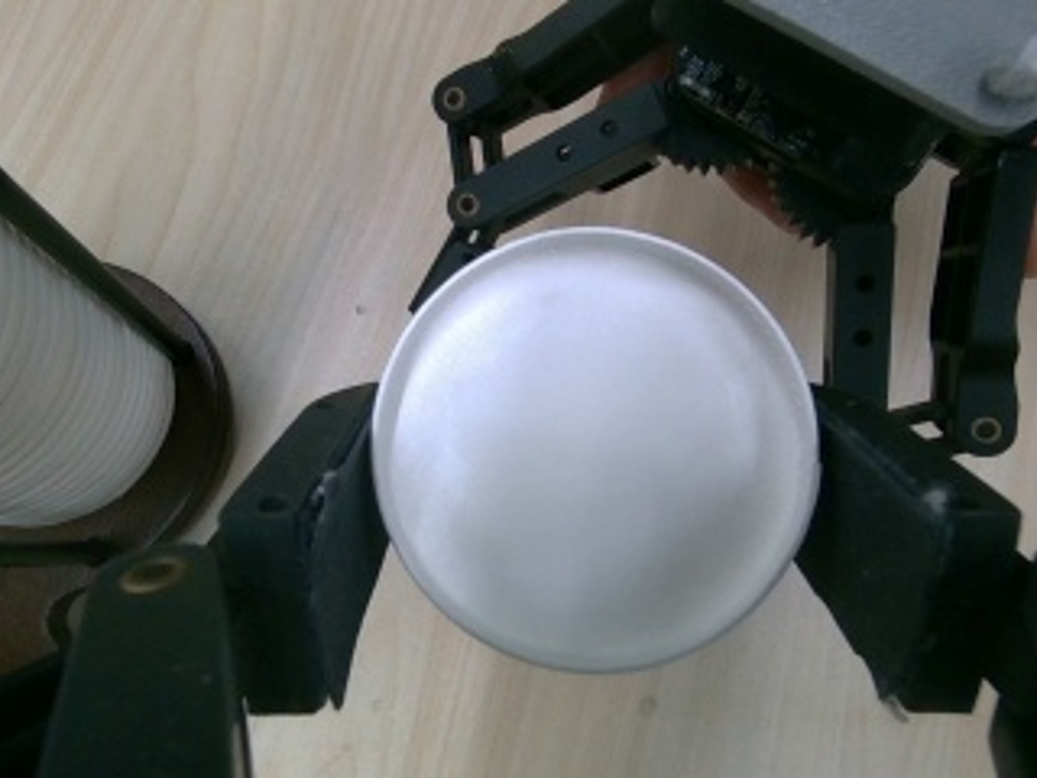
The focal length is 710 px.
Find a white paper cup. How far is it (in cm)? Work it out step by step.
Position in the image: (597, 439)
Opposite edges: (374, 450), (815, 450)
Size in the image = 815 - 374 = 441 px
True size ≈ 5.5 cm
Depth = focal length × true size / size in the image = 710 × 5.5 / 441 = 8.9 cm
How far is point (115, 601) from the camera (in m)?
0.063
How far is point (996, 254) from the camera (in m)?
0.122
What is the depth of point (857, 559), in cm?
8.3
